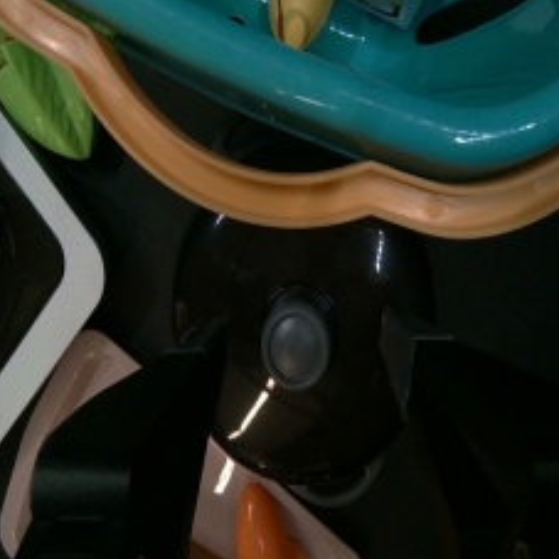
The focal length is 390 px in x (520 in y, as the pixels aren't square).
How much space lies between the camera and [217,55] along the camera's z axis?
8.3 cm

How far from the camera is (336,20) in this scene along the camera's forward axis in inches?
7.56

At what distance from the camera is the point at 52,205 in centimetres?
19.0

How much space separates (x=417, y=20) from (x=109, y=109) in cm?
15.0

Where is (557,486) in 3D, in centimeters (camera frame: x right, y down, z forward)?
(5.0, 2.8, 6.9)

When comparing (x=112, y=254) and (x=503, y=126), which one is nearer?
(x=503, y=126)

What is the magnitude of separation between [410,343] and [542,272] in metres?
0.133

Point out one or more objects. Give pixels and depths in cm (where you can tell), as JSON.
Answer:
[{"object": "round grey knob", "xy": [299, 341], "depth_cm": 13.4}, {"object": "pot lid", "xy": [289, 368]}, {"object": "teal basket", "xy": [328, 109], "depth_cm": 8.3}]

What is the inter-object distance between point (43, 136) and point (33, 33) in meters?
0.113

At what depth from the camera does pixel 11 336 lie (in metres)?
0.206

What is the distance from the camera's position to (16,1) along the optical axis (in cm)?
9.4

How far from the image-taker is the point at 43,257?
196 mm

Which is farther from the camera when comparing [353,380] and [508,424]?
[353,380]

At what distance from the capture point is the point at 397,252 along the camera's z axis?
14.1 centimetres

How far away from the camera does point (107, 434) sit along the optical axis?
0.075 meters

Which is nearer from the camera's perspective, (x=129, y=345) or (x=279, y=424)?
(x=279, y=424)

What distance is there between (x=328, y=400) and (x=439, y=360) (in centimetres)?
5.7

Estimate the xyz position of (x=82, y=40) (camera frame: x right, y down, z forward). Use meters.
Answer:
(-0.048, -0.044, 0.093)
